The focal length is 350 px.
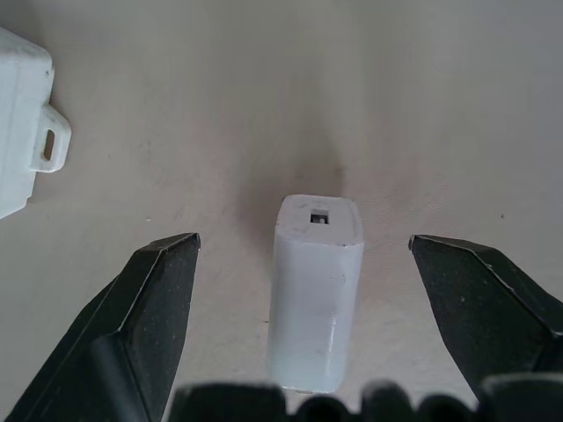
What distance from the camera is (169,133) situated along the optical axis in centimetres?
12.0

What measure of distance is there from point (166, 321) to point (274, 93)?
3.02 inches

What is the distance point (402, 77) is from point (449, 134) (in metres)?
0.024

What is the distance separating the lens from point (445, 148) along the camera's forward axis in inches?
4.37

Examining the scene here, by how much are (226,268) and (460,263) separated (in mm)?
80

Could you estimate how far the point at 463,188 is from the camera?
112 millimetres

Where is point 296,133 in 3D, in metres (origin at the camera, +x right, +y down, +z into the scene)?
(0.007, -0.026, 0.115)

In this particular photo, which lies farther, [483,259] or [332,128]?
[332,128]

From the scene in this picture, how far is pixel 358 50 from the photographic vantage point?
10.7 cm

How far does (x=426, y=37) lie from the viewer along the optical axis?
0.104 meters

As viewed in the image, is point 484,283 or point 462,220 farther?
point 462,220

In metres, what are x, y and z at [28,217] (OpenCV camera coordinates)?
(-0.096, 0.003, 0.133)

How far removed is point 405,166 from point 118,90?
0.327 feet

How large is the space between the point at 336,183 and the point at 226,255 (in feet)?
0.158

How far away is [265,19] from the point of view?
10.6 cm

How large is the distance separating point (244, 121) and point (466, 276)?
7.9 cm

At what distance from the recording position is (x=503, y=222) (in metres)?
0.114

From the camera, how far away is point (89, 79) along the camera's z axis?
0.385 feet

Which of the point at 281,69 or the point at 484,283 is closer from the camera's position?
the point at 484,283

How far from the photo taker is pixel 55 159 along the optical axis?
0.122 m

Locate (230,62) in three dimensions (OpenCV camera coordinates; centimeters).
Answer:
(-1.5, -4.7, 11.0)
